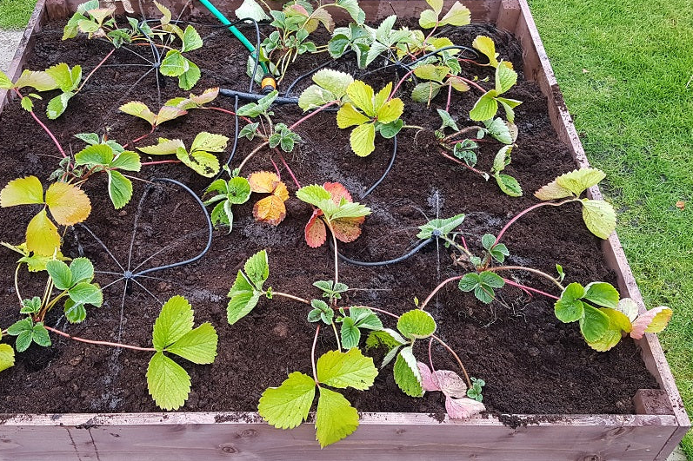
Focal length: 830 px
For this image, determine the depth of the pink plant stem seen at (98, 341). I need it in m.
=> 1.27 meters
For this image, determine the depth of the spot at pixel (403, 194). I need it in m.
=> 1.50 meters
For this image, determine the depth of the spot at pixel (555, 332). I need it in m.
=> 1.31 meters
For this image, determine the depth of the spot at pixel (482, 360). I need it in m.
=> 1.27 meters
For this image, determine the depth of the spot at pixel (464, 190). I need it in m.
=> 1.51 meters
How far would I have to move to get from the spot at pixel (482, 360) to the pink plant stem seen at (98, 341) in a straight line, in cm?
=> 59 centimeters
